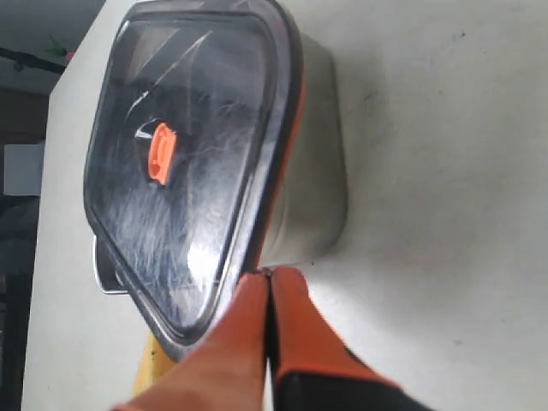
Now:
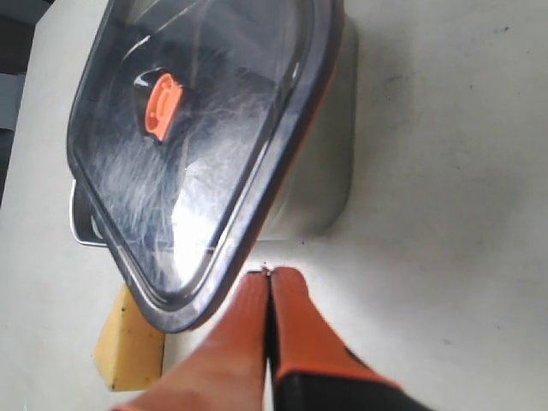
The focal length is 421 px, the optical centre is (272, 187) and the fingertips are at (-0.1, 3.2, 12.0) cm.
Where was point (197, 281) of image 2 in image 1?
[208, 312]
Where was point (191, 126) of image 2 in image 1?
[187, 167]
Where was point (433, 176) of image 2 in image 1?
[420, 182]
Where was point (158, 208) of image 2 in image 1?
[168, 248]
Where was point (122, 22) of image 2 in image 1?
[121, 82]
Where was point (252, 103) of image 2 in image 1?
[235, 138]
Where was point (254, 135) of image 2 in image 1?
[241, 167]
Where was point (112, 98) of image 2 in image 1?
[119, 152]
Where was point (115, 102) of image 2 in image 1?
[121, 155]
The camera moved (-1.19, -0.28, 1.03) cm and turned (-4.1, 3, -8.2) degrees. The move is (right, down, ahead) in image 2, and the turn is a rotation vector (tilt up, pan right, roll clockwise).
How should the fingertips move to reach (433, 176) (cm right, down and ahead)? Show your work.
Same point in image 1: (420, 182)
Lens distortion: small
Without the rotation = (420, 182) rotated by (4.1, -3, 8.2) degrees = (397, 172)
Parallax in x = 397 - 433 = -36 px
Pixels from centre = 397 - 272 = 125 px
Depth = (focal length · move right - pixels from centre · move ahead) / parallax = (421 · (-1.19) - 125 · 1.03) / (-36) = (-500.99 - 128.75) / (-36) = -629.74 / (-36) = 17.5 cm
Right of the camera = (x - centre x) · depth / focal length = (433 - 272) · 17.5 / 421 = 6.7 cm
Down from the camera = (y - centre y) · depth / focal length = (176 - 187) · 17.5 / 421 = -0.5 cm
Offset = (right, down, depth) - fingertips = (6.7, -0.5, 17.5) - (-0.1, 3.2, 12.0) = (6.8, -3.7, 5.5) cm
Between the fingers? no
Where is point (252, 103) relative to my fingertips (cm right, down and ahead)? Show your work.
Same point in image 1: (235, 138)
Lens distortion: small
Without the rotation = (235, 138) rotated by (4.1, -3, 8.2) degrees = (222, 100)
Parallax in x = 222 - 252 = -30 px
Pixels from centre = 222 - 272 = -50 px
Depth = (focal length · move right - pixels from centre · move ahead) / parallax = (421 · (-1.19) - (-50) · 1.03) / (-30) = (-500.99 - (-51.5)) / (-30) = -449.49 / (-30) = 15.0 cm
Right of the camera = (x - centre x) · depth / focal length = (252 - 272) · 15.0 / 421 = -0.7 cm
Down from the camera = (y - centre y) · depth / focal length = (103 - 187) · 15.0 / 421 = -3.0 cm
Offset = (right, down, depth) - fingertips = (-0.7, -3.0, 15.0) - (-0.1, 3.2, 12.0) = (-0.6, -6.2, 3.0) cm
Between the fingers? no
